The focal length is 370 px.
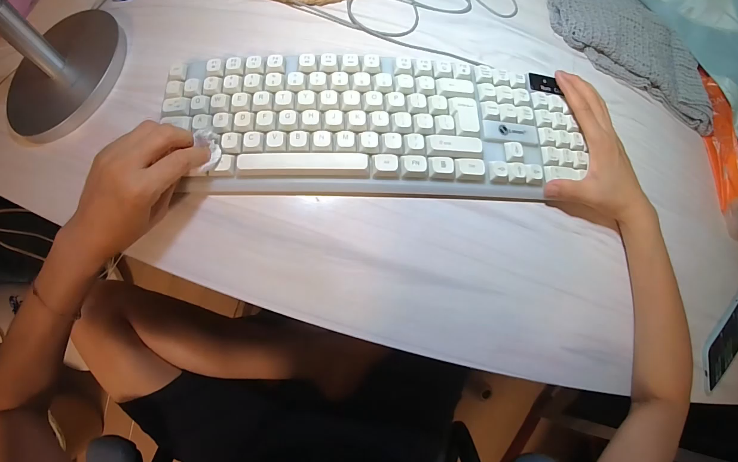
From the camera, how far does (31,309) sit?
19.5 centimetres

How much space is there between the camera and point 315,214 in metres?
0.292

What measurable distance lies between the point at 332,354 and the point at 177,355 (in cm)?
22.2

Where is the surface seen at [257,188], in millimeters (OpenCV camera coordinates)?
(-88, -34, 282)

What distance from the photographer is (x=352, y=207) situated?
0.968ft

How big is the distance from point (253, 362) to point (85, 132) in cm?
36.8

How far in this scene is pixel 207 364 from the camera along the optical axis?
1.470 ft

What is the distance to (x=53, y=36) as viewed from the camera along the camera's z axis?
28.0 centimetres

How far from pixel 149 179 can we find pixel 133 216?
0.030 m

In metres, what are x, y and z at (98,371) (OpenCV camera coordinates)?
(-0.370, 0.202, 0.383)

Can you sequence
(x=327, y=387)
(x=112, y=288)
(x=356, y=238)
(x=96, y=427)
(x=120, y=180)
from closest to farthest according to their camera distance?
(x=120, y=180) → (x=356, y=238) → (x=112, y=288) → (x=327, y=387) → (x=96, y=427)

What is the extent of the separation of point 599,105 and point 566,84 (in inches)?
1.75

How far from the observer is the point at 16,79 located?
260 millimetres

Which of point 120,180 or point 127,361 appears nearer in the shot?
point 120,180

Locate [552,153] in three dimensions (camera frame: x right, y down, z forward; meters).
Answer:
(0.173, -0.070, 0.307)

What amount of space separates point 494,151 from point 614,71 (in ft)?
0.866

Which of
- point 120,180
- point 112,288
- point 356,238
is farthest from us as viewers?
point 112,288

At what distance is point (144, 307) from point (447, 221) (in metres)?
0.389

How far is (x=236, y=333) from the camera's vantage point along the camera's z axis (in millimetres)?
459

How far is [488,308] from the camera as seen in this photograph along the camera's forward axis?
292mm

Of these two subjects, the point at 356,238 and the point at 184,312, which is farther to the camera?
the point at 184,312

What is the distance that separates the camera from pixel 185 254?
0.276 metres

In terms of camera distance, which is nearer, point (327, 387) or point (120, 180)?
point (120, 180)
